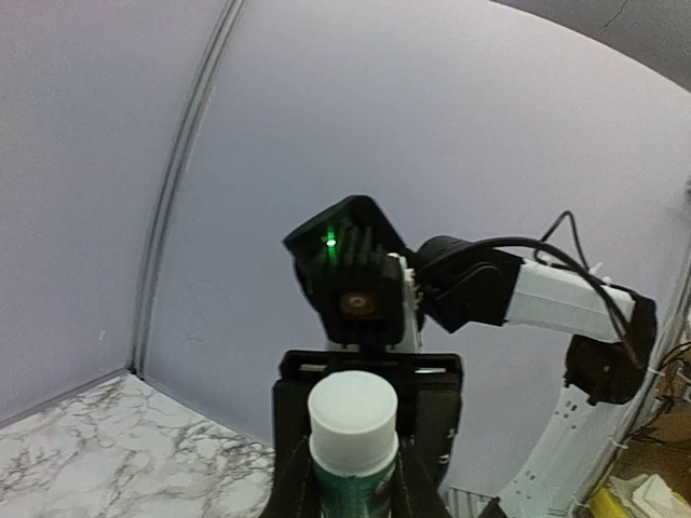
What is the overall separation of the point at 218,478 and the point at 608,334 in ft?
1.867

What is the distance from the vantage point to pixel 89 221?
509 mm

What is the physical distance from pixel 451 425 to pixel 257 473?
1.652 feet

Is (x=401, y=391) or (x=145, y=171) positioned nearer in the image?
(x=401, y=391)

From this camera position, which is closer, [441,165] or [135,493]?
[135,493]

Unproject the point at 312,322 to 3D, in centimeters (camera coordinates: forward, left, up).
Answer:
(64.5, 7.1, -9.9)

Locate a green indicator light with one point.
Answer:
(330, 243)

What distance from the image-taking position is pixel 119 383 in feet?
1.995

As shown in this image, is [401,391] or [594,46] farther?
[594,46]

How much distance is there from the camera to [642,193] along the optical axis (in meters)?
0.512

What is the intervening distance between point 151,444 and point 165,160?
0.537m

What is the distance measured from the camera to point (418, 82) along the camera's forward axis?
57.9 centimetres

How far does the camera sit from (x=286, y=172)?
2.087 ft

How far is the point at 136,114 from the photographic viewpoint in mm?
534

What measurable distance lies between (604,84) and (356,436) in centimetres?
74.5

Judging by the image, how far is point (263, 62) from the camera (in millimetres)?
630

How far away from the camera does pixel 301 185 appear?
24.90 inches

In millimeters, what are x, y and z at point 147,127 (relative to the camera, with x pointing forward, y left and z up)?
(571, 380, 257)
